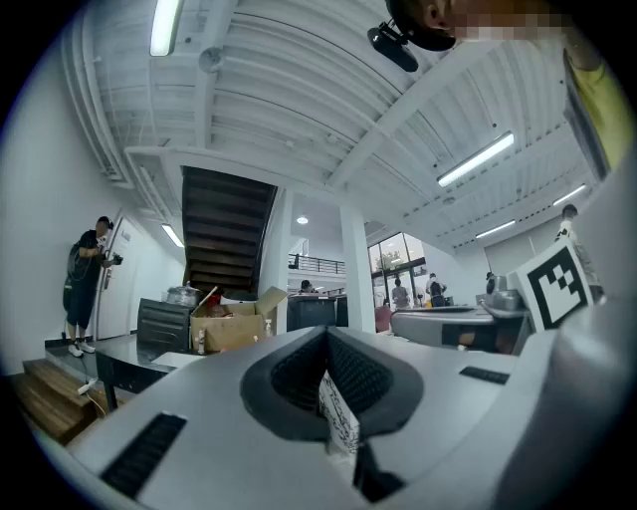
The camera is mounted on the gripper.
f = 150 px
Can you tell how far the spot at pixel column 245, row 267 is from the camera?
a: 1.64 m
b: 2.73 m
b

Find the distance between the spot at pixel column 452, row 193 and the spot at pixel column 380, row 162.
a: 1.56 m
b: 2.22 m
a

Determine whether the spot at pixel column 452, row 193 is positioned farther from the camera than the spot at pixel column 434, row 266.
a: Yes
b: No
b

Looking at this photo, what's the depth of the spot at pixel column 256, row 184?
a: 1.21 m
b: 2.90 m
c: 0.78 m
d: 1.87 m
d

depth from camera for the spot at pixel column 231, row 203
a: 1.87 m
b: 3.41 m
a

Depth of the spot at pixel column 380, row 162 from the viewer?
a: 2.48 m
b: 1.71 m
b

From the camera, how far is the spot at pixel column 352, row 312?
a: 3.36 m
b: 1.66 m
b

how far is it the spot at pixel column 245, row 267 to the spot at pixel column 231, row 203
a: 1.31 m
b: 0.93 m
a

